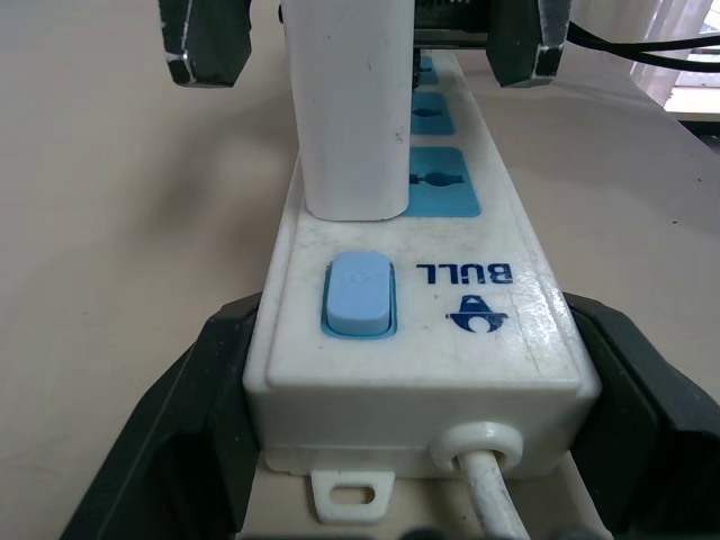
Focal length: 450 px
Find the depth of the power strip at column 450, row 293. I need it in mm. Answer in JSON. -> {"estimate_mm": 81}
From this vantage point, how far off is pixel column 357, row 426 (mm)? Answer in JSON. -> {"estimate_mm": 74}
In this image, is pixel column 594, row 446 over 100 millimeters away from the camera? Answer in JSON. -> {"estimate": false}
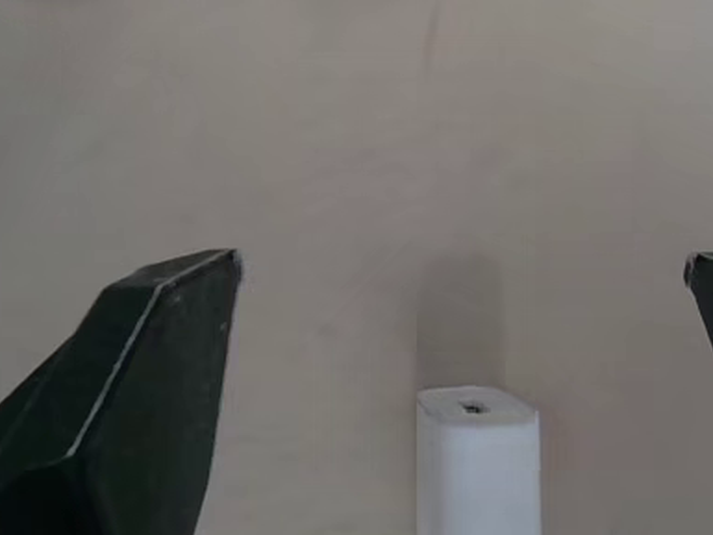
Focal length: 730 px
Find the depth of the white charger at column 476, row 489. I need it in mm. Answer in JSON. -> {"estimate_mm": 161}
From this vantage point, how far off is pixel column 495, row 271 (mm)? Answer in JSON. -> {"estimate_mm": 193}
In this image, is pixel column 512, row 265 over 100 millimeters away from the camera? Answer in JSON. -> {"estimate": true}
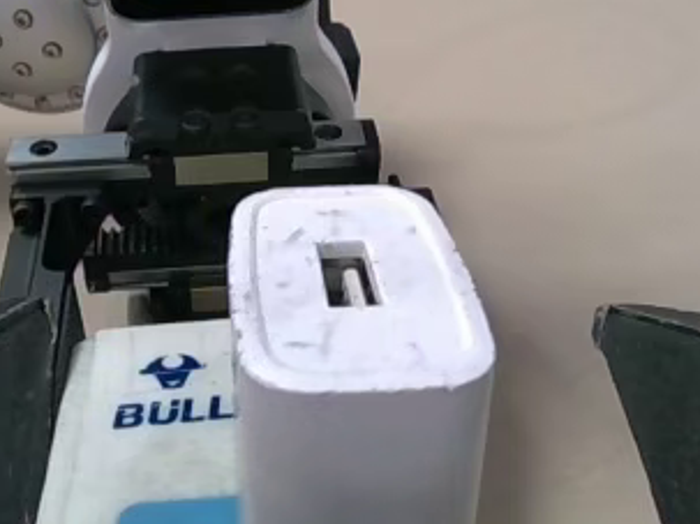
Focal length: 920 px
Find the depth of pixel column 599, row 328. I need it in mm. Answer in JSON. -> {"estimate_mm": 109}
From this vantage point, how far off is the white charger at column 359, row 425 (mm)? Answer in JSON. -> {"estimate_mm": 78}
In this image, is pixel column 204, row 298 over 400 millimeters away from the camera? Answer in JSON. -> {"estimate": false}
